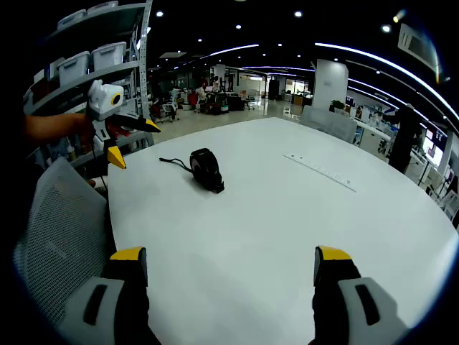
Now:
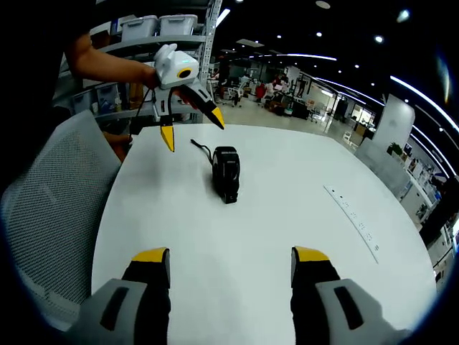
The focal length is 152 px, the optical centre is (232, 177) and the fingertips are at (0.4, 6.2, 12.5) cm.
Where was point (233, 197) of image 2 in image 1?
[220, 186]
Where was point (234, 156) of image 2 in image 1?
[210, 153]
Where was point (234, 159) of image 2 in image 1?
[211, 156]
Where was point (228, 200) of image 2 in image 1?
[217, 190]
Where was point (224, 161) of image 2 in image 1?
[204, 160]
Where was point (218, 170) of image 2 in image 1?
[201, 169]
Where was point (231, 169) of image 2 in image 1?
[212, 164]
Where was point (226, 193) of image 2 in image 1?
[214, 185]
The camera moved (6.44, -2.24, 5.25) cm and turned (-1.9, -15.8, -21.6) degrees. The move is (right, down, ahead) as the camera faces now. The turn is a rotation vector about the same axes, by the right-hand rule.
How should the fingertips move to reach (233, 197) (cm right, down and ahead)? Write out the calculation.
In image 1: (220, 186)
Lens distortion: small
With the camera's turn undone = (220, 186) rotated by (1.9, 15.8, 21.6) degrees = (260, 184)
Shift in x = 260 - 233 = 27 px
Pixels from centre = 260 - 232 = 28 px
Depth = (focal length · move right - pixels from centre · move ahead) / shift = (152 · 6.44 - 28 · 5.25) / 27 = (978.88 - 147) / 27 = 831.88 / 27 = 30.8 cm
Right of the camera = (x - centre x) · depth / focal length = (233 - 232) · 30.8 / 152 = 0.2 cm
Down from the camera = (y - centre y) · depth / focal length = (197 - 177) · 30.8 / 152 = 4.1 cm
Offset = (right, down, depth) - fingertips = (0.2, 4.1, 30.8) - (0.4, 6.2, 12.5) = (-0.2, -2.1, 18.3) cm
Would closing now pinch that exact spot? no
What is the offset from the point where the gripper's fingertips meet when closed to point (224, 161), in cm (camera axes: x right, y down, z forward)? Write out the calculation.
In image 1: (204, 160)
Lens distortion: small
With the camera's turn undone = (204, 160) rotated by (1.9, 15.8, 21.6) degrees = (254, 154)
Shift in x = 254 - 224 = 30 px
Pixels from centre = 254 - 232 = 22 px
Depth = (focal length · move right - pixels from centre · move ahead) / shift = (152 · 6.44 - 22 · 5.25) / 30 = (978.88 - 115.5) / 30 = 863.38 / 30 = 28.8 cm
Right of the camera = (x - centre x) · depth / focal length = (224 - 232) · 28.8 / 152 = -1.5 cm
Down from the camera = (y - centre y) · depth / focal length = (161 - 177) · 28.8 / 152 = -3.0 cm
Offset = (right, down, depth) - fingertips = (-1.5, -3.0, 28.8) - (0.4, 6.2, 12.5) = (-1.9, -9.2, 16.3) cm
Would closing now pinch that exact spot? no
